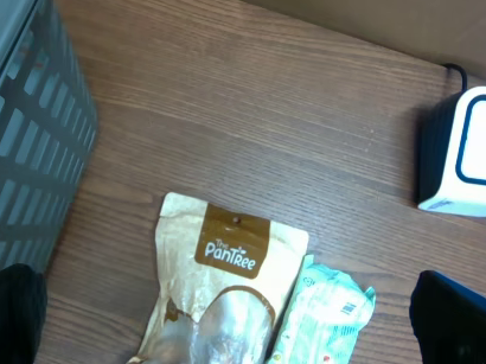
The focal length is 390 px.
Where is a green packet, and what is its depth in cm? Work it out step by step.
Position in the image: (331, 308)
Edge pixels: (287, 308), (358, 333)
Size in the image = sqrt((358 - 287)^2 + (333 - 308)^2) = 75 px
Real size ≈ 7.4 cm
Distance = focal length * real size / size in the image = 390 * 7.4 / 75 = 38.5 cm
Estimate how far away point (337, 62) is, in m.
0.456
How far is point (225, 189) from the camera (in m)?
0.416
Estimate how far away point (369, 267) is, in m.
0.406
